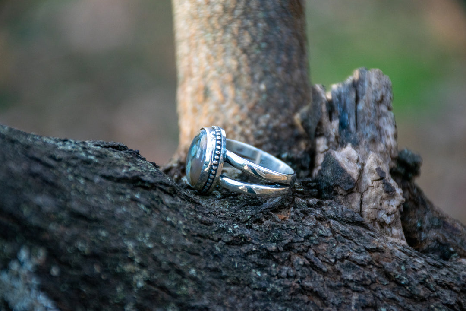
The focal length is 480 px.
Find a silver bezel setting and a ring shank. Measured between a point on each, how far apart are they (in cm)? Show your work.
Silver bezel setting: pixel (212, 159), depth ≈ 10.9 cm
Ring shank: pixel (252, 188), depth ≈ 11.0 cm
Gap in the image plane ≈ 1.1 cm
Depth gap = 11.0 - 10.9 = 0.1 cm
Total distance = √(gap in the image plane² + depth gap²) = √(1.1² + 0.1²) = 1.1 cm
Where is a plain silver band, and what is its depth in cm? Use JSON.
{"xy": [257, 170], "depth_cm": 11.1}
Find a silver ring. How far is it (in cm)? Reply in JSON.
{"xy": [239, 159], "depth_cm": 11.1}
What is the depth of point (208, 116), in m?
0.135
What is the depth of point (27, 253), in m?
0.077
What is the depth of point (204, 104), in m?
0.136
